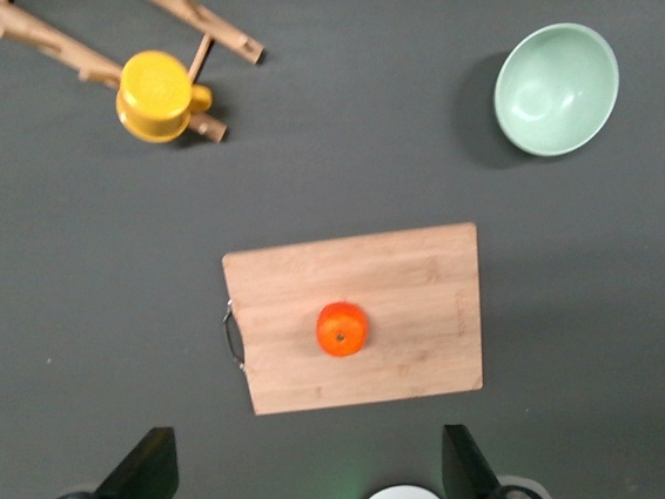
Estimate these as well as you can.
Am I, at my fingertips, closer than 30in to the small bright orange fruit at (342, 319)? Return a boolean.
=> true
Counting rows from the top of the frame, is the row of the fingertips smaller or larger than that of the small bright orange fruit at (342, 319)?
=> larger
